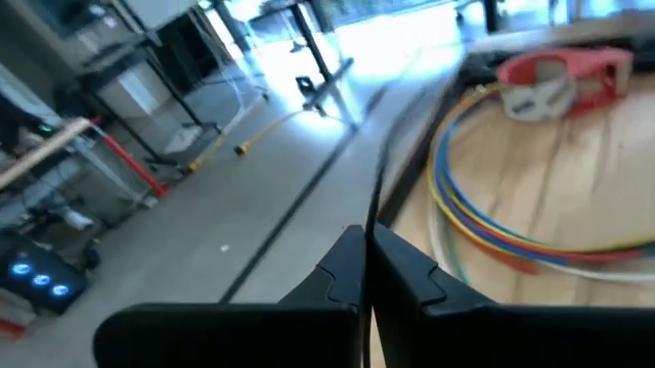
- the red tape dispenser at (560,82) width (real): 8.7 centimeters
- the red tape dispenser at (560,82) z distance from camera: 39.1 centimeters
